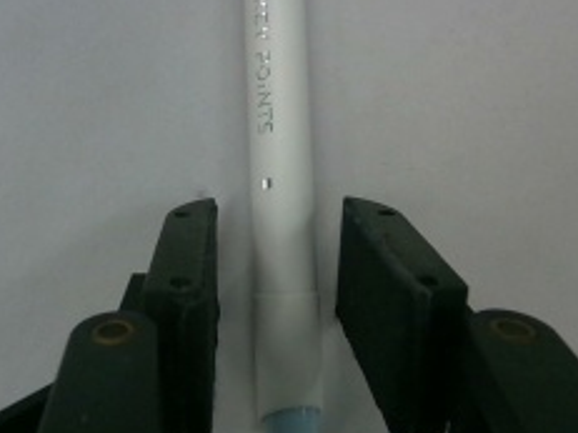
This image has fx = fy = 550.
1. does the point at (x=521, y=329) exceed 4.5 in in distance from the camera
No
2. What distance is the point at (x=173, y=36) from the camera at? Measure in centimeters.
Maybe 11.7 cm.
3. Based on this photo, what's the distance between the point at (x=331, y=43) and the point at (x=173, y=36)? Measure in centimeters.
That's roughly 3.5 cm.
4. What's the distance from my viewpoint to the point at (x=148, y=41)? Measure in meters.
Estimated at 0.117 m.
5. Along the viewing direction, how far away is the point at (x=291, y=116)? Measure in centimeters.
Somewhere near 10.7 cm.
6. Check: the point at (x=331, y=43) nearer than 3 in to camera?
No
